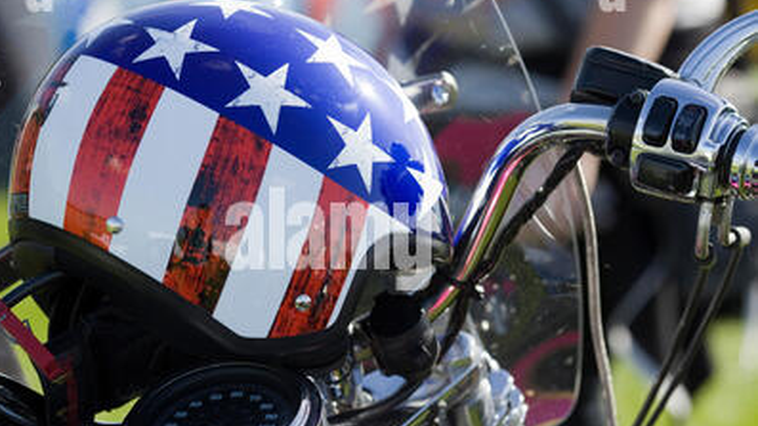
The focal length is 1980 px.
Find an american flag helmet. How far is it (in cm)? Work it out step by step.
Pixel: (228, 178)
Edges: (21, 132), (449, 224)
Size in pixels = √((449 - 21)² + (224 - 132)²) = 438 px
Physical size ≈ 26.6 cm
Distance from the camera = focal length × physical size / size in pixels = 1980 × 26.6 / 438 = 120.2 cm
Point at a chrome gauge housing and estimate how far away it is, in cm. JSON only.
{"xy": [218, 423], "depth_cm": 116.0}
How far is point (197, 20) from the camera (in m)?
1.230
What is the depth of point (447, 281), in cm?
128.9
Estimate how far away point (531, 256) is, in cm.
144.3
